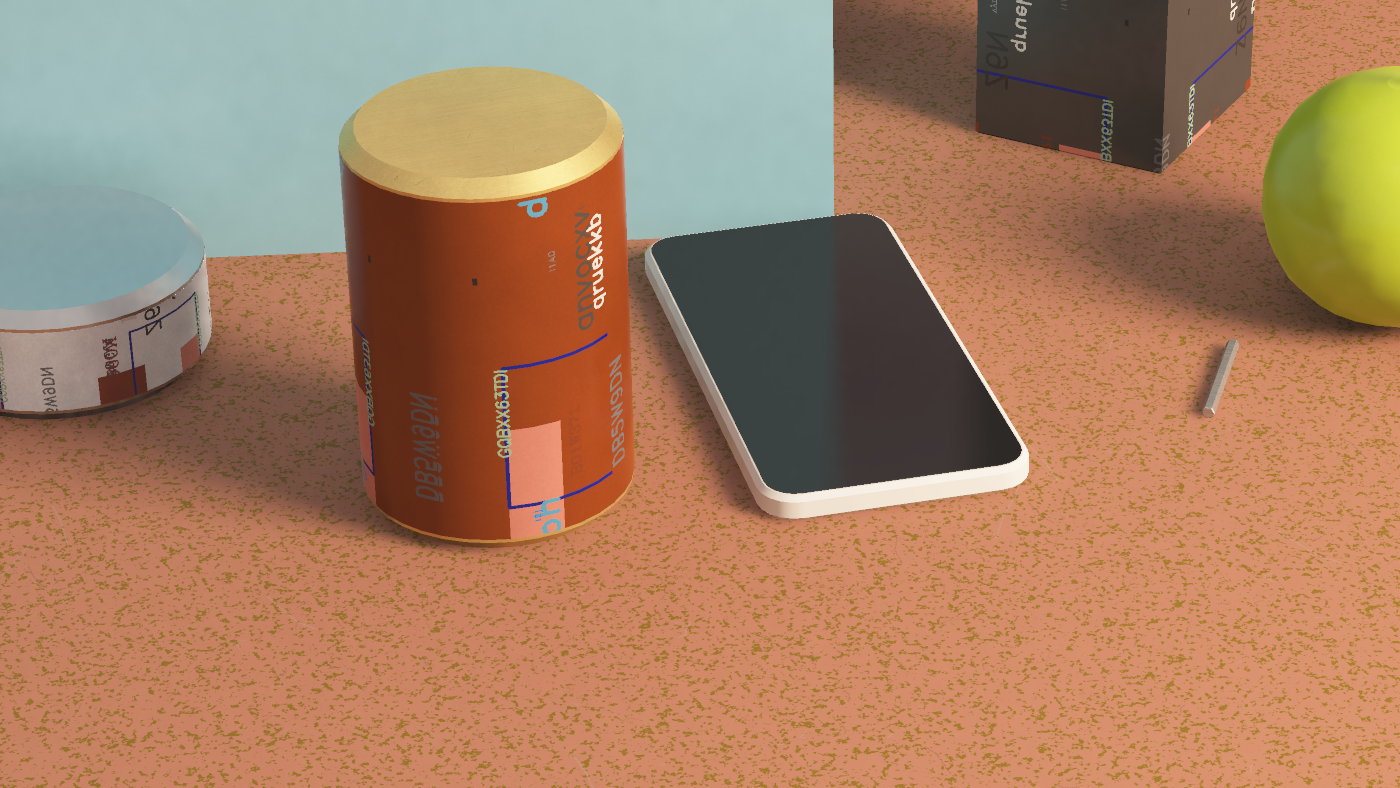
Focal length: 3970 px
Give the depth of the phone seen at column 832, row 367 relative to the camera.
a: 112.1 centimetres b: 70.8 centimetres
a
What is the direct line distance between the can seen at column 489, row 304 and the phone seen at column 832, row 367?
a: 6.9 centimetres b: 28.5 centimetres c: 14.0 centimetres
c
Does point column 1112, row 31 lie farther from the camera than the can seen at column 489, row 304?
a: No b: Yes
b
